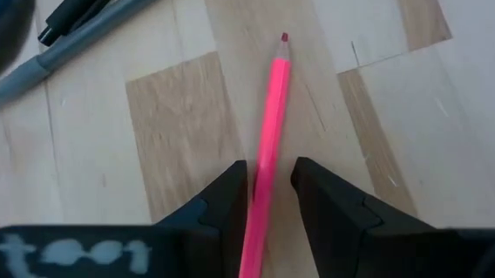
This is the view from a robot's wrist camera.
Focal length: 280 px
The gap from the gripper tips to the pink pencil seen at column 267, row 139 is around 2.9 cm.
